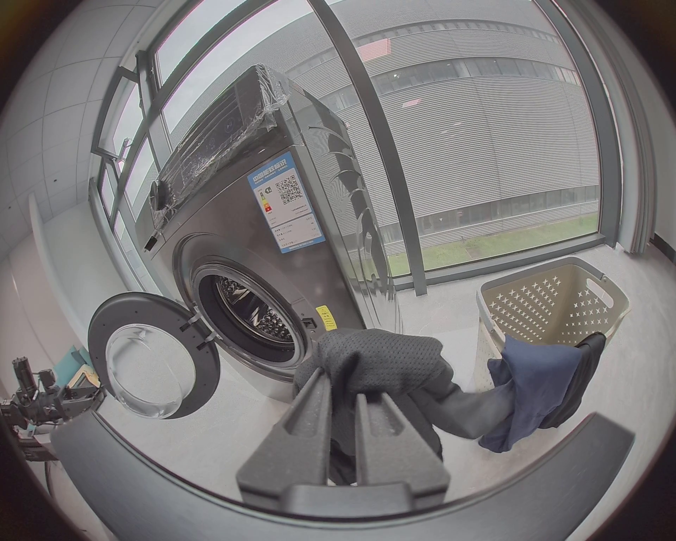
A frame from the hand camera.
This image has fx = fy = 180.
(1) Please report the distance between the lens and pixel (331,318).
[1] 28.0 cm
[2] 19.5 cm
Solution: 1
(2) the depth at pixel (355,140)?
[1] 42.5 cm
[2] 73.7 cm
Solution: 2
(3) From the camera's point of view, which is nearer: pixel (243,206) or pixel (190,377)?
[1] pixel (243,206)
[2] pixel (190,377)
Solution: 1
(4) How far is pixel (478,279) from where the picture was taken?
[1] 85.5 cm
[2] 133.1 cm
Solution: 1
